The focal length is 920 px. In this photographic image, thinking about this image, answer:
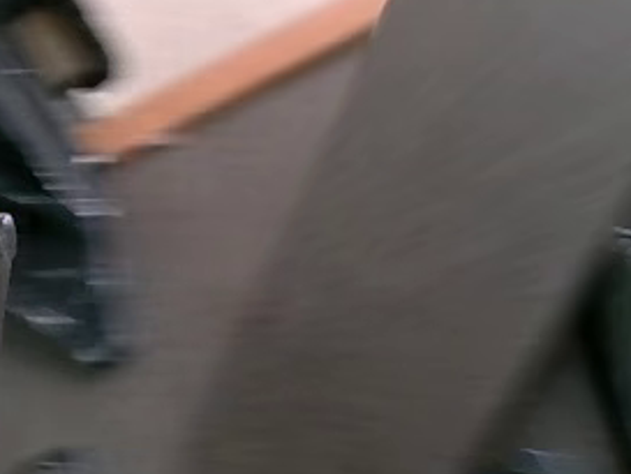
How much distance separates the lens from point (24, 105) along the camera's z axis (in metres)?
0.146

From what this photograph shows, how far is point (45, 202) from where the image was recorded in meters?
0.150

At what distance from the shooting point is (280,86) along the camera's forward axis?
0.662 feet

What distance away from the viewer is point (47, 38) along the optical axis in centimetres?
15.8

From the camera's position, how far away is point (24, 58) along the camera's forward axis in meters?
0.150

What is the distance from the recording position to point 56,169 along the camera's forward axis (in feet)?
0.488

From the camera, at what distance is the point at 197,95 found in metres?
0.211
